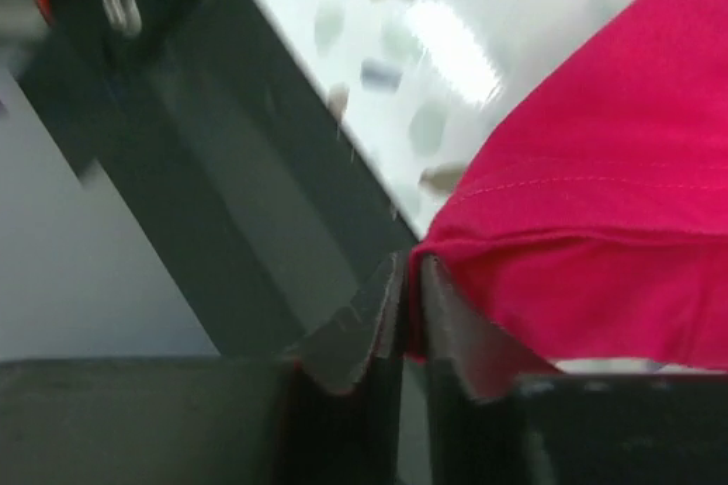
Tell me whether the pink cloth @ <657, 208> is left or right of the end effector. right
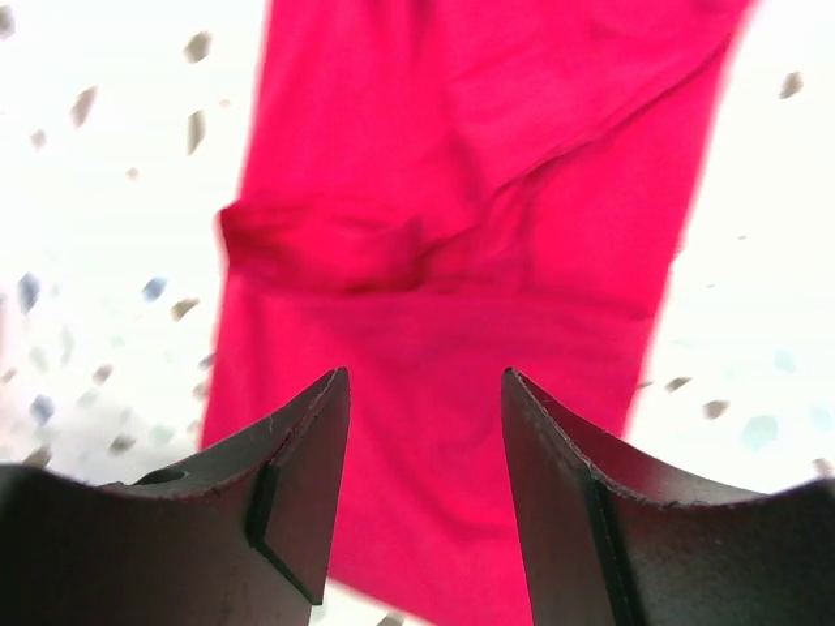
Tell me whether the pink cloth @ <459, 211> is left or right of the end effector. right
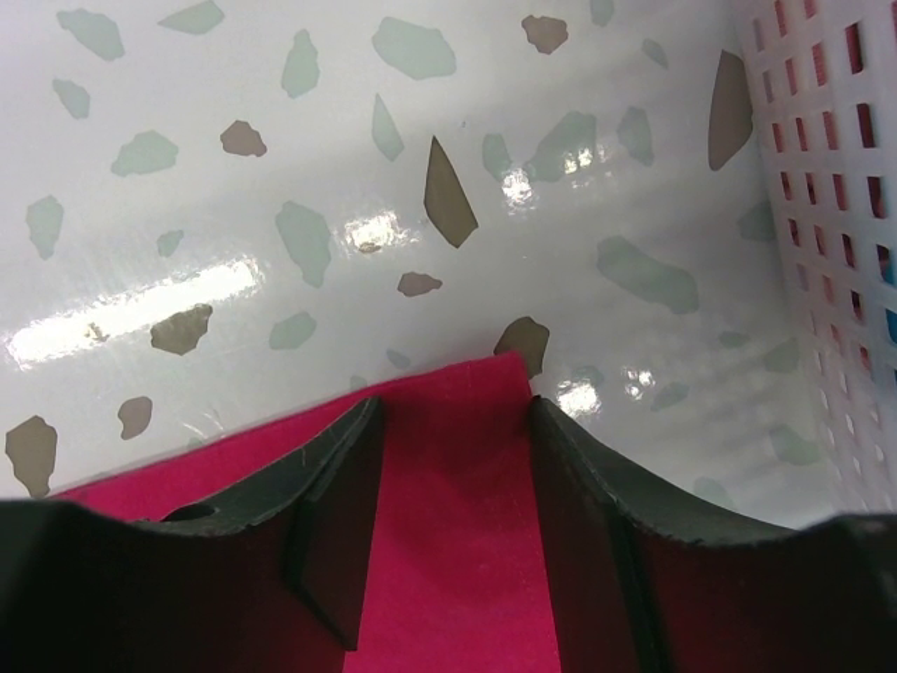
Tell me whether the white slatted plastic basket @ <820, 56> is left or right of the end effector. right
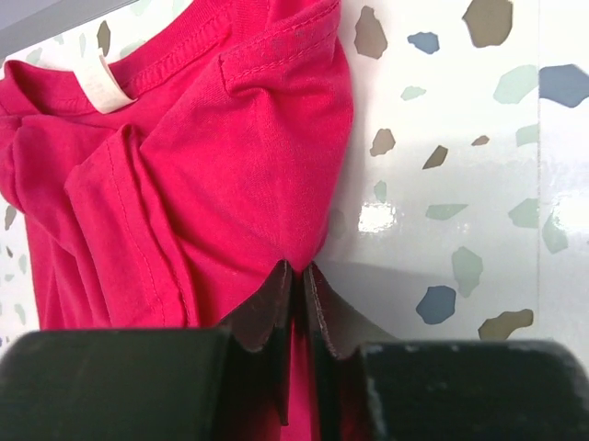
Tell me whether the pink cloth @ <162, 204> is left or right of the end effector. left
